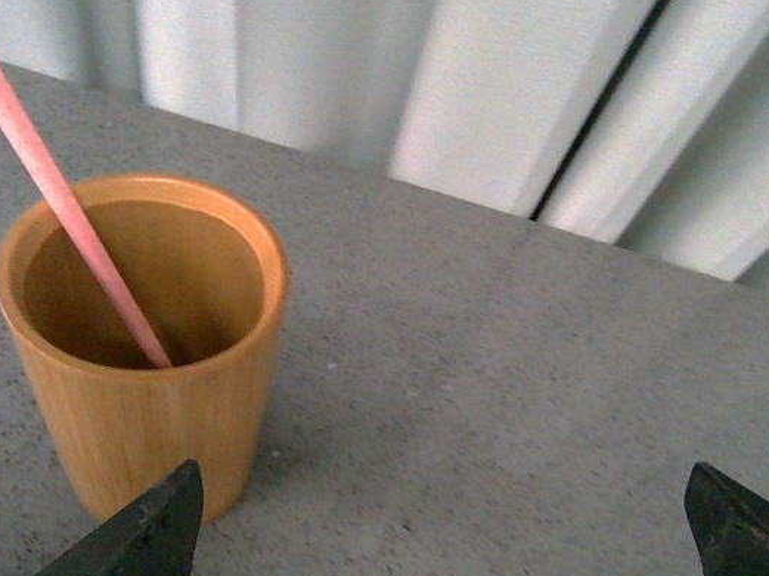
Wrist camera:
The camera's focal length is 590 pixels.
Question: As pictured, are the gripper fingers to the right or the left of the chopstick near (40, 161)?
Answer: right

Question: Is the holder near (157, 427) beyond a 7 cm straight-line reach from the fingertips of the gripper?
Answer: yes

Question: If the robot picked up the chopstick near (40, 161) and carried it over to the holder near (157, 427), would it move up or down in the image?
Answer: down

